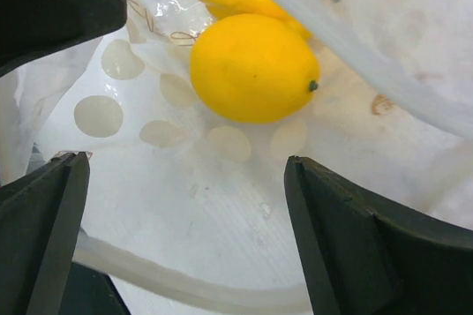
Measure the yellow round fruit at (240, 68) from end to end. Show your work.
Physical size: about 7.7 cm
Edge pixels: (190, 68), (319, 68)
Apparent size = 319 - 190 = 129 px
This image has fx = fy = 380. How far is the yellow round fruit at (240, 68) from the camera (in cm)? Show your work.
Depth = focal length * physical size / apparent size = 380 * 7.7 / 129 = 22.7 cm
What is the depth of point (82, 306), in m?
0.333
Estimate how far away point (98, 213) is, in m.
0.340
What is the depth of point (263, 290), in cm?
27.8
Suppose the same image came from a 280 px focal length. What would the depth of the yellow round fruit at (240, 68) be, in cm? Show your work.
Depth = focal length * physical size / apparent size = 280 * 7.7 / 129 = 16.7 cm
